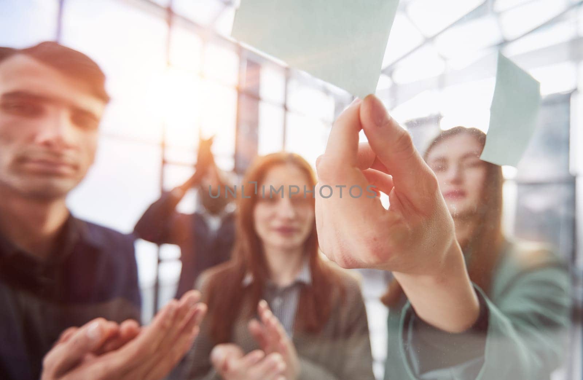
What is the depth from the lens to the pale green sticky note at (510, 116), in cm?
37.4
